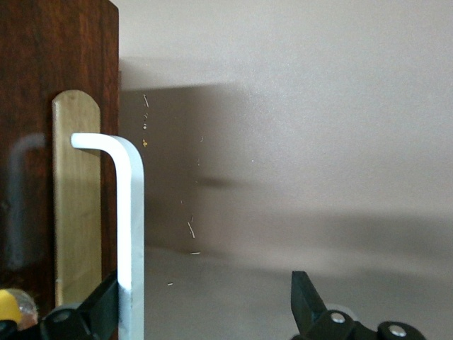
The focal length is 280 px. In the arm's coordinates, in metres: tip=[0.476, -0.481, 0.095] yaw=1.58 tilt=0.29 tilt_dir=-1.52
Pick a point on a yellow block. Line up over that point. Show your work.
Yellow block: at (13, 311)
Spot straight below the gripper: (249, 226)
Offset right in the image ≈ -0.071 m
Offset up in the image ≈ 0.006 m, after correcting for the viewing angle (in raw pixels, the point is below the landing spot)
Image right, in the arm's axes = (cos(yaw), sin(yaw)) = (cos(1.58), sin(1.58)) = (-0.009, 1.000)
Image up, in the arm's axes = (-sin(yaw), cos(yaw)) = (-1.000, -0.009)
Move = offset right × image right + offset up × image up = -0.071 × (-0.009, 1.000) + 0.006 × (-1.000, -0.009) = (-0.005, -0.071) m
Goal = tip + move = (0.476, -0.481) + (-0.005, -0.071) = (0.471, -0.552) m
Length of the move = √((-0.005)² + (-0.071)²) = 0.071 m
Lined up to begin with (within 0.02 m)? 0.071 ≥ 0.02, so no
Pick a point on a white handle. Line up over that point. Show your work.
White handle: at (126, 157)
Spot straight below the gripper: (249, 226)
Offset right in the image ≈ -0.027 m
Offset up in the image ≈ 0.073 m
Image right, in the arm's axes = (cos(yaw), sin(yaw)) = (cos(1.58), sin(1.58)) = (-0.009, 1.000)
Image up, in the arm's axes = (-sin(yaw), cos(yaw)) = (-1.000, -0.009)
Move = offset right × image right + offset up × image up = -0.027 × (-0.009, 1.000) + 0.073 × (-1.000, -0.009) = (-0.073, -0.028) m
Goal = tip + move = (0.476, -0.481) + (-0.073, -0.028) = (0.403, -0.509) m
Length of the move = √((-0.073)² + (-0.028)²) = 0.078 m
Lined up to begin with (within 0.02 m)? 0.078 ≥ 0.02, so no
